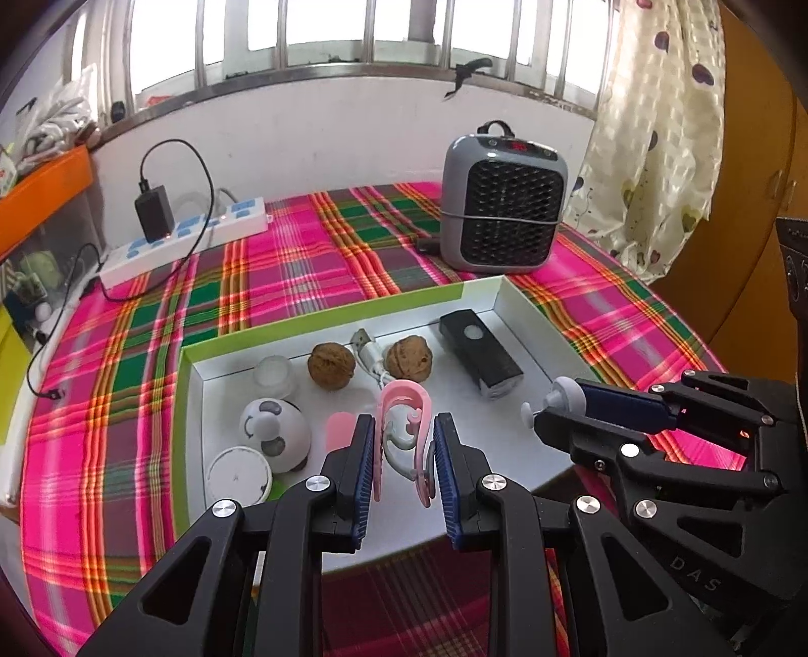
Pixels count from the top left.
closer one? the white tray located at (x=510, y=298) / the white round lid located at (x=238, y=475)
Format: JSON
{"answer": "white round lid"}
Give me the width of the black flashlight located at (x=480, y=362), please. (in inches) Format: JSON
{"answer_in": 1.1}
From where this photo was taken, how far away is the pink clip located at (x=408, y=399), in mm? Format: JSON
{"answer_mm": 122}
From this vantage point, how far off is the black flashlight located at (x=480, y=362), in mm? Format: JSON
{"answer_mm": 187}
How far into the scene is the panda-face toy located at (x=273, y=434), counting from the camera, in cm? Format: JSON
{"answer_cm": 14.6}
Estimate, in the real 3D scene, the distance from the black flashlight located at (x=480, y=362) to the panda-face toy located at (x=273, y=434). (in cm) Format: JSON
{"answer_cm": 12.6}
